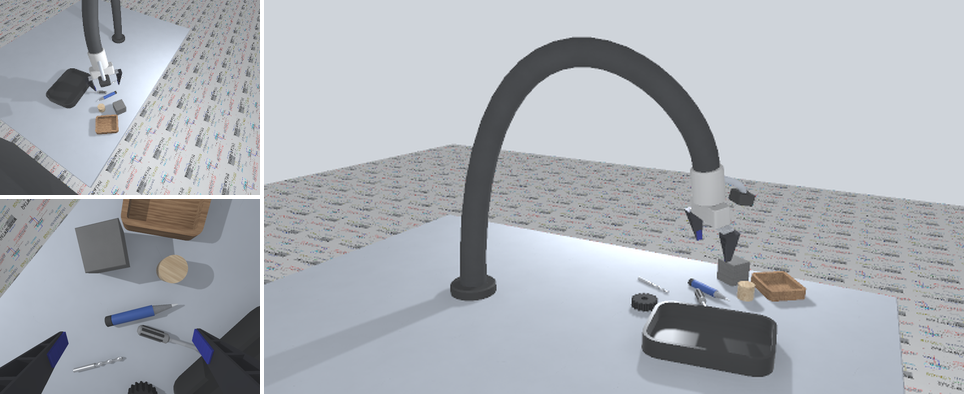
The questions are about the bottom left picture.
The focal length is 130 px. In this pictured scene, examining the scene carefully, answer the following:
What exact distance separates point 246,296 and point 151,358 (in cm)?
16.7

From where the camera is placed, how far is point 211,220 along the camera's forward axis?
16.5 cm

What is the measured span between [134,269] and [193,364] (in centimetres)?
17.6

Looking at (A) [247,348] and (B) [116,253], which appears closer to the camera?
(B) [116,253]

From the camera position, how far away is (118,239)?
0.133 metres

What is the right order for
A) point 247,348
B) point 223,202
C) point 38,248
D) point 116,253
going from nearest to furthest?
point 116,253, point 223,202, point 247,348, point 38,248

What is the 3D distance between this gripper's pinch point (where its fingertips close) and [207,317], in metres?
0.144

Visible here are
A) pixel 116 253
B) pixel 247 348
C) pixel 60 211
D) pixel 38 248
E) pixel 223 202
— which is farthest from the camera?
pixel 38 248

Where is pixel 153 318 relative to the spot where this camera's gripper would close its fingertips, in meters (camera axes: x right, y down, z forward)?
(0.036, 0.001, 0.092)

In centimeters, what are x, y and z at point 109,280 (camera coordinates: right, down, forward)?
(-3.0, -2.3, 19.0)

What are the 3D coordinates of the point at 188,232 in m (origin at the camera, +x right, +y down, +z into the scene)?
(0.070, -0.077, 0.151)

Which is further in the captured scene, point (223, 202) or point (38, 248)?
point (38, 248)

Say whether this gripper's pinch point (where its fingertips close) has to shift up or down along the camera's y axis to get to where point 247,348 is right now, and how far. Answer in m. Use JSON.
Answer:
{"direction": "down", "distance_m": 0.045}

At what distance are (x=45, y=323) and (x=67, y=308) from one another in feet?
0.163

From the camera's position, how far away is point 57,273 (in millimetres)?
194

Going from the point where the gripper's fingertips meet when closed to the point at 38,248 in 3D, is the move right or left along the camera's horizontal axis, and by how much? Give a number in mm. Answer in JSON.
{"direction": "left", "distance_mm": 706}

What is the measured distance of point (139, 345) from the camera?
0.205 m

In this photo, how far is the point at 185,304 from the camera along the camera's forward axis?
0.615 ft

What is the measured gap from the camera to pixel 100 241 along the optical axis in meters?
0.134

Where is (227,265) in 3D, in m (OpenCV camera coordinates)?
(0.134, -0.043, 0.173)

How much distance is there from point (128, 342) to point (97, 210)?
7.85 inches

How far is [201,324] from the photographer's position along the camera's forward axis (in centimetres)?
19.1

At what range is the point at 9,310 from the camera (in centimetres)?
21.1

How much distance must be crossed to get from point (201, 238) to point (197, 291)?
0.073 metres

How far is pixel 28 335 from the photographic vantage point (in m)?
0.217

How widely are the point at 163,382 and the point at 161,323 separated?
104 mm
